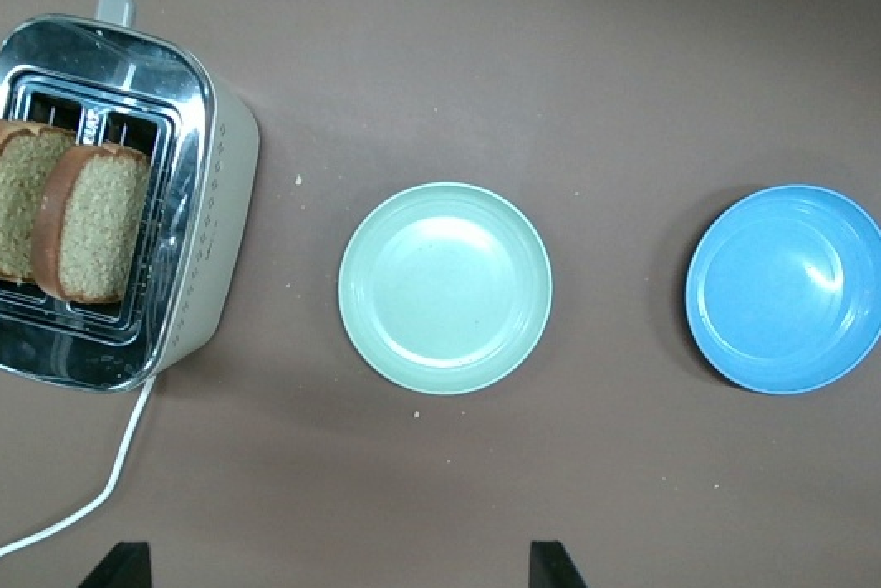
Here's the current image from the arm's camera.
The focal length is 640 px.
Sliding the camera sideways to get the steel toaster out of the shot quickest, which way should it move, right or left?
right

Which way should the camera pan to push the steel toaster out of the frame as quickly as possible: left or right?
right

